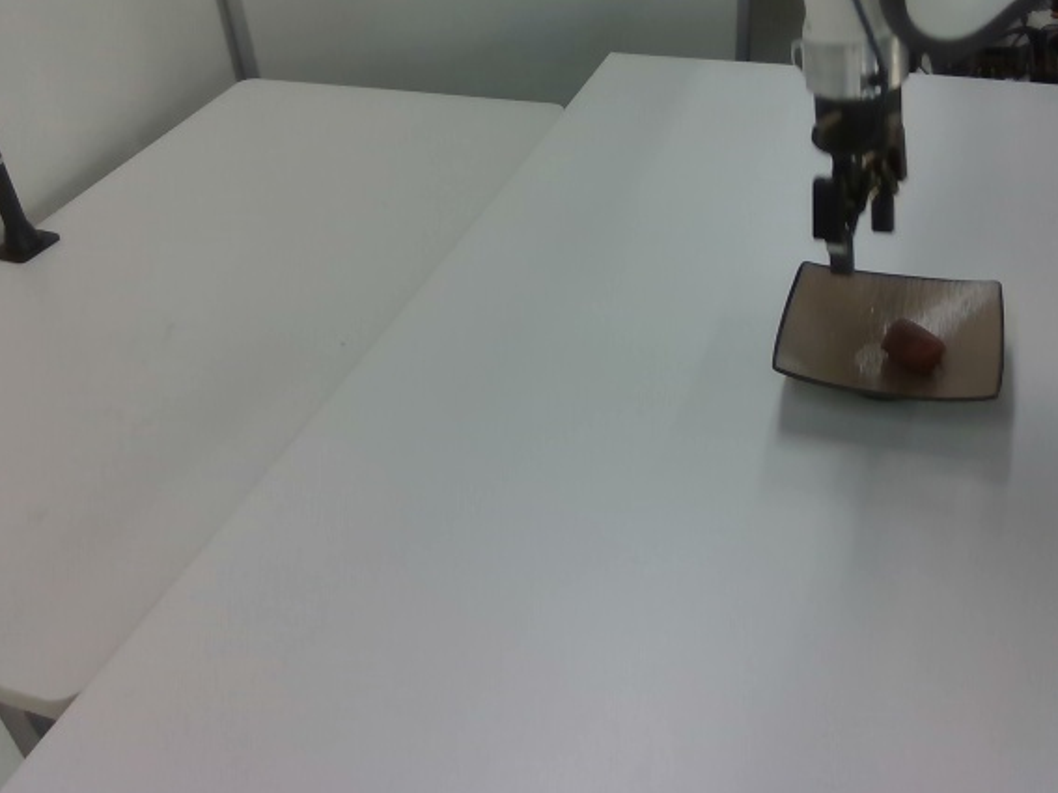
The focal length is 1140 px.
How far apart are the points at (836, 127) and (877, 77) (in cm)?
5.8
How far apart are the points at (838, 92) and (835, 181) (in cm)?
7.7
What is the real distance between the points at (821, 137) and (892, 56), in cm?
9.5
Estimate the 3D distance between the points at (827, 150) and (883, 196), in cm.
11.3
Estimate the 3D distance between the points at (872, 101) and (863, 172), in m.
0.067
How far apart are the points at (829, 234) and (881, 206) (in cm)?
11.7
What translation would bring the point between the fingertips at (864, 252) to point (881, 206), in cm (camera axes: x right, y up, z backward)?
2.0, 4.7, -1.3
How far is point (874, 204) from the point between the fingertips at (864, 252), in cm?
5.4
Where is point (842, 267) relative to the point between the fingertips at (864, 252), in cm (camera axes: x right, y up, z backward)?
-3.3, -1.8, 4.4
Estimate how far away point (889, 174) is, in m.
1.065
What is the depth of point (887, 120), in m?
0.996
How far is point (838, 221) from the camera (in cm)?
101.1
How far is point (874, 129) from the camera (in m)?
0.996
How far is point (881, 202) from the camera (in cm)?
110.8
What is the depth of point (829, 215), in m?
1.015
